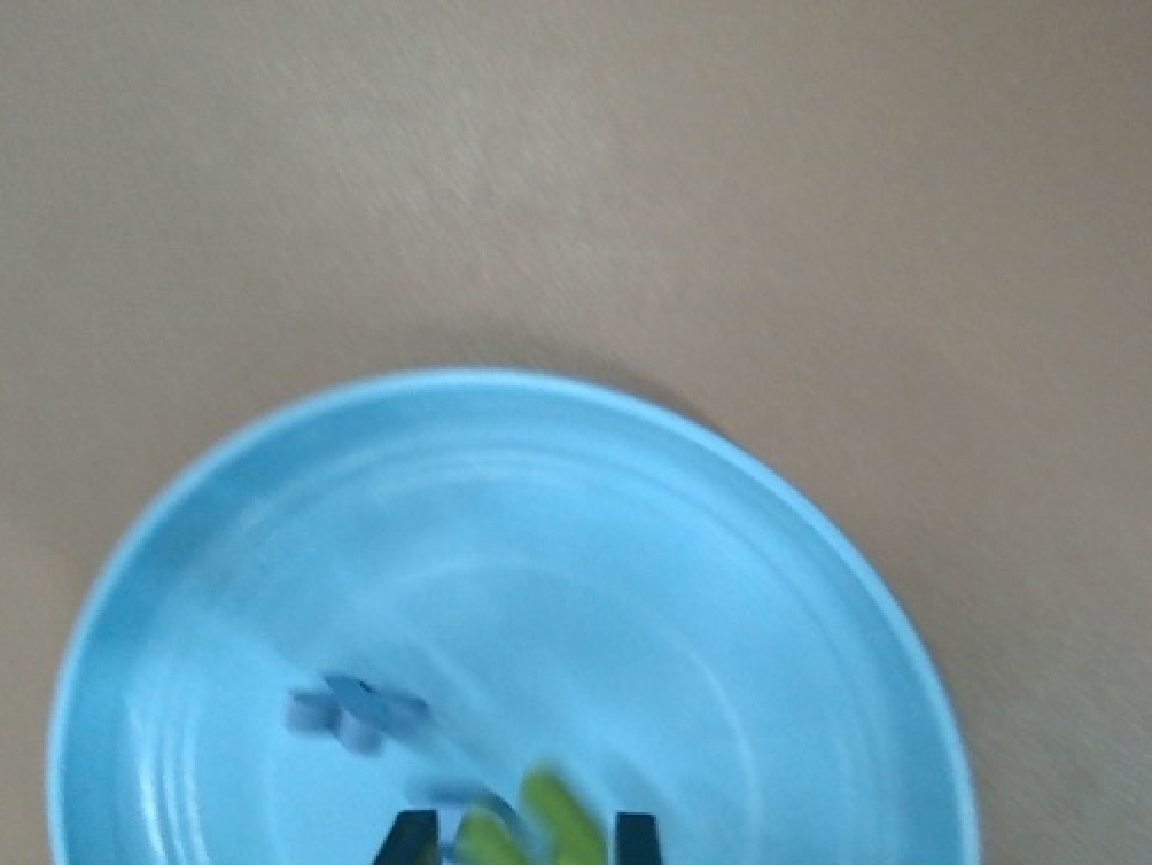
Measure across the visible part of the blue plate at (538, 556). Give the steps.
Physical size ≈ 18.3 cm
Edge pixels: (70, 651), (942, 691)
Apparent size = √((942 - 70)² + (691 - 651)²) = 873 px
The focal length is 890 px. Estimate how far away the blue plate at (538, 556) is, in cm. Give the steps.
Distance = focal length · physical size / apparent size = 890 · 18.3 / 873 = 18.7 cm
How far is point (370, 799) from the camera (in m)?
0.21
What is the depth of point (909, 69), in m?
0.18
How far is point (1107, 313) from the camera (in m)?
0.18
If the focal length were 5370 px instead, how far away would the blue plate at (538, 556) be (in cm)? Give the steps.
Distance = focal length · physical size / apparent size = 5370 · 18.3 / 873 = 112.6 cm
